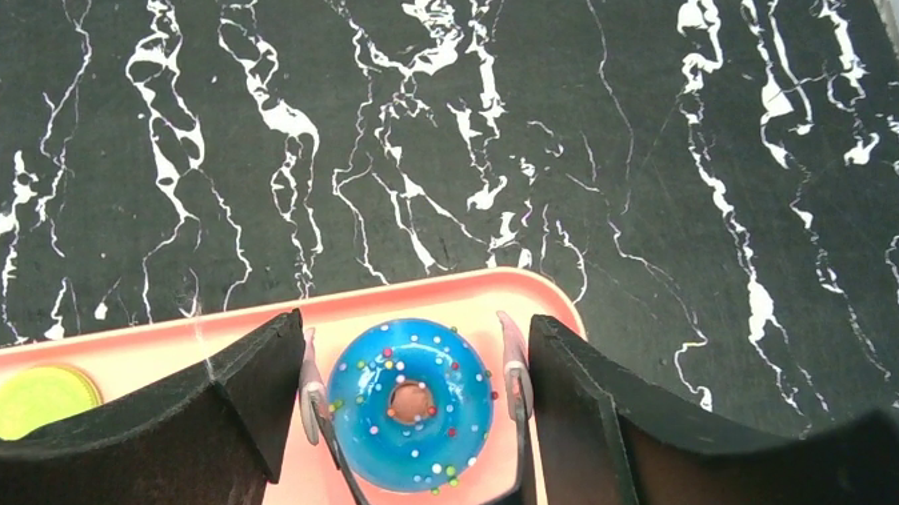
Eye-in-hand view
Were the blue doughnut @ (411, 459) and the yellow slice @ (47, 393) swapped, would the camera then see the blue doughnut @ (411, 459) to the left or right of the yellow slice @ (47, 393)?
left
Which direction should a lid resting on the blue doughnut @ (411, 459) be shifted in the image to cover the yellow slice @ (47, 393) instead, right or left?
left
